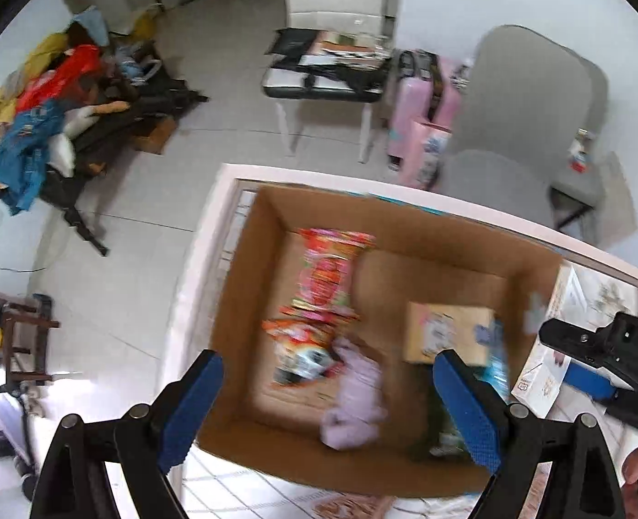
Q: What's the distance between the pink suitcase seen at (421, 107) and the table seen at (205, 244)?
A: 830 mm
Q: What's the distance between the spot at (151, 227) and the open cardboard box seen at (251, 290)?
A: 1209 mm
Q: What's the distance between the grey chair seen at (526, 111) and the blue-green packet seen at (499, 363)?
A: 680 mm
Q: What's the distance between the small tan carton seen at (448, 331) and the spot at (334, 79)?
A: 904 mm
Q: What's the distance between the spot at (456, 385) and the spot at (440, 492)?
A: 180 mm
Q: What's the distance between the spot at (329, 443) and the spot at (275, 35)?
A: 2415 mm
